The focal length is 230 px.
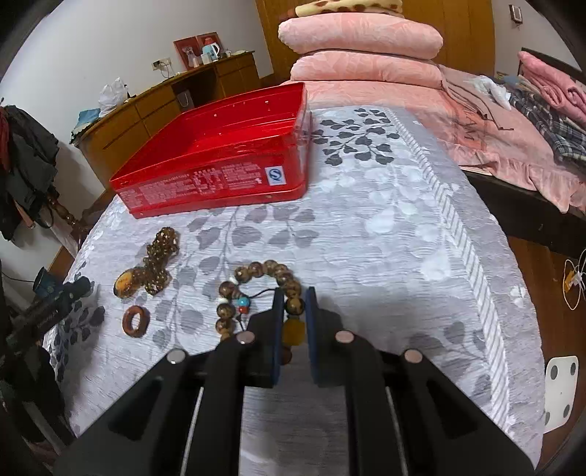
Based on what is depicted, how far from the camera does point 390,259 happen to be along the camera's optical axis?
0.153 m

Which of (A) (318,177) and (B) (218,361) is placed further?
(A) (318,177)

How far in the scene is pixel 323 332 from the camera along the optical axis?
0.081m

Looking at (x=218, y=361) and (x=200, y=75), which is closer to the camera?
(x=218, y=361)

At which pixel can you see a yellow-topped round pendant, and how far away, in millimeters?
[125,284], 174 millimeters

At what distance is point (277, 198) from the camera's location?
8.38 inches

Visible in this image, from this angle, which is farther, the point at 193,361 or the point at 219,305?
the point at 219,305

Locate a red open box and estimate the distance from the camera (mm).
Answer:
(220, 161), 184 mm

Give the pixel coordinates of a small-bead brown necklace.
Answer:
(161, 260)

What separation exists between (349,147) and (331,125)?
0.083 m

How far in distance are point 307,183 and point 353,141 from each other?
10.8 centimetres

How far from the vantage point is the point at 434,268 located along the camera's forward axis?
0.140 meters

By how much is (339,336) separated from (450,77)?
3.432ft

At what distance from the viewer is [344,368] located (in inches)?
2.60

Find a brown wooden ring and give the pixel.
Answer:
[136, 320]

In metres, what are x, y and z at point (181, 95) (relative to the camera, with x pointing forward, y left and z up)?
(1.467, 0.988, 1.258)

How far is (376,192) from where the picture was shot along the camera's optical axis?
0.656 feet

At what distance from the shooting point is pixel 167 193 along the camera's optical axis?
21.7 cm

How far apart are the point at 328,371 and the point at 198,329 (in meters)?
0.116

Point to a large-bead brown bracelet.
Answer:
(256,289)

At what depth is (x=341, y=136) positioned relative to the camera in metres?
0.285

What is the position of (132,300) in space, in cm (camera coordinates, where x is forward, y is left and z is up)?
(17.0, 15.7, -5.8)
